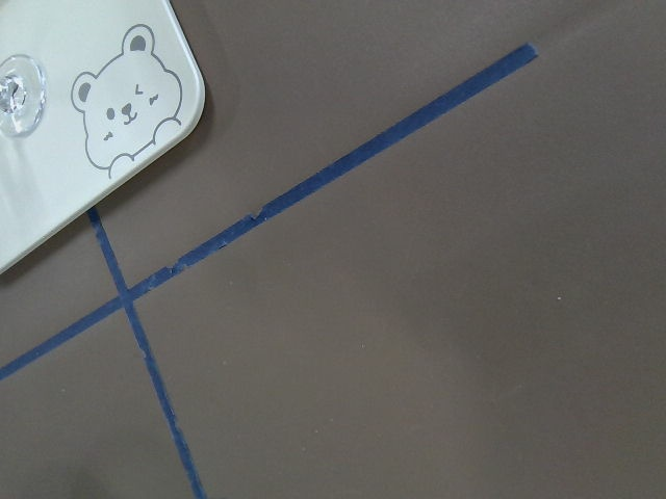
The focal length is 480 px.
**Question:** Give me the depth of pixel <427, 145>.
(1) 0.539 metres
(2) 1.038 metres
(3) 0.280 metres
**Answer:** (3) 0.280 metres

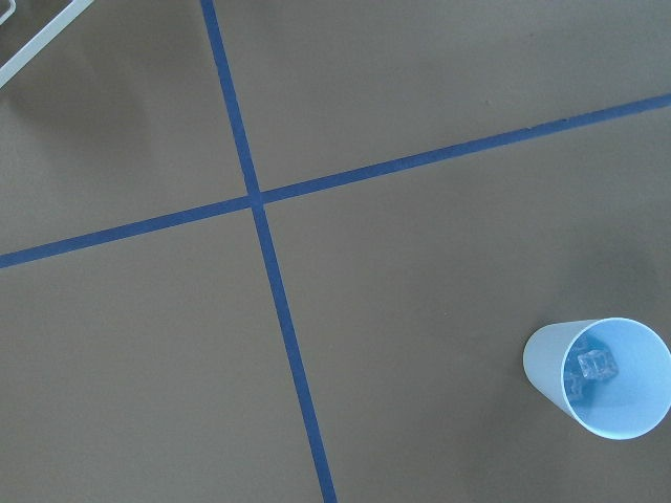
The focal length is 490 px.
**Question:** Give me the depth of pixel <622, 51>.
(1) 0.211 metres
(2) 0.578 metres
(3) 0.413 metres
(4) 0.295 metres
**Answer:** (3) 0.413 metres

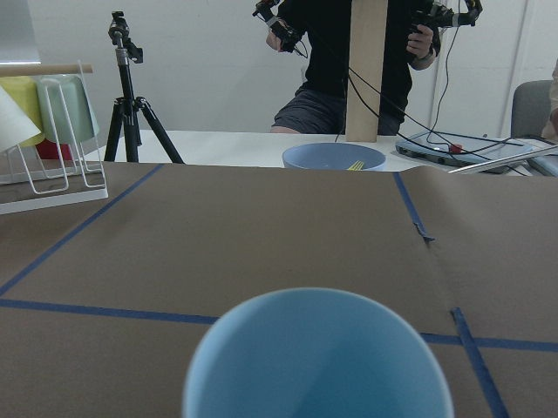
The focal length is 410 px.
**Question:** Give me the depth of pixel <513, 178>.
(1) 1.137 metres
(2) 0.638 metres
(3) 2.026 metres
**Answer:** (2) 0.638 metres

